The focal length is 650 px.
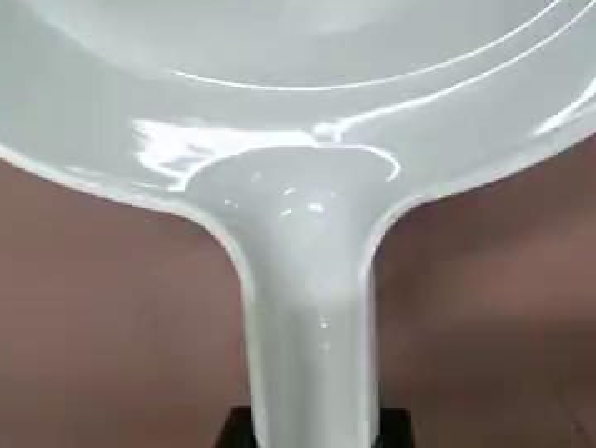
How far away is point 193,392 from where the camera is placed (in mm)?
238

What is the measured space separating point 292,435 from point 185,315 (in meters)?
0.09

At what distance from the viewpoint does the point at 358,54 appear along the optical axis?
7.03 inches

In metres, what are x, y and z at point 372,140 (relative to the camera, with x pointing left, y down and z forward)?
(-0.019, -0.021, 0.165)

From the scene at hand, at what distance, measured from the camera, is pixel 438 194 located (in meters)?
0.14

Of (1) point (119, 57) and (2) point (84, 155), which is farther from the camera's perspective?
(1) point (119, 57)

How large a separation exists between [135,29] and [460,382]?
157mm

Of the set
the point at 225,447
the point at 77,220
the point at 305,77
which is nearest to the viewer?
the point at 225,447

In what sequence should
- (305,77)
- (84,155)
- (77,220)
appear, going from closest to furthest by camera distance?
1. (84,155)
2. (305,77)
3. (77,220)

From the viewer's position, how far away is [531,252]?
204mm

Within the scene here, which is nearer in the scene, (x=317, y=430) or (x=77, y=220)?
(x=317, y=430)

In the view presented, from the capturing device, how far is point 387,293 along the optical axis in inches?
8.47

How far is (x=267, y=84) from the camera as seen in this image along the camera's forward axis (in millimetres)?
182

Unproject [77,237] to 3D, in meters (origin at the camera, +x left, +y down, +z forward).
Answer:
(0.072, 0.004, 0.219)

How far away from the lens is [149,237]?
21.6cm

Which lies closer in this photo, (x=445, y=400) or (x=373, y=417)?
(x=373, y=417)

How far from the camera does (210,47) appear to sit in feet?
0.61

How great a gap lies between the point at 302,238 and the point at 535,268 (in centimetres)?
9.5

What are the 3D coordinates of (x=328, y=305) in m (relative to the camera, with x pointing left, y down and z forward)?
(-0.007, 0.018, 0.146)

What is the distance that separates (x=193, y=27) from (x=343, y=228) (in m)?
0.08

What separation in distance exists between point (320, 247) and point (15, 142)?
0.237 feet

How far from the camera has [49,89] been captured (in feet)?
0.56
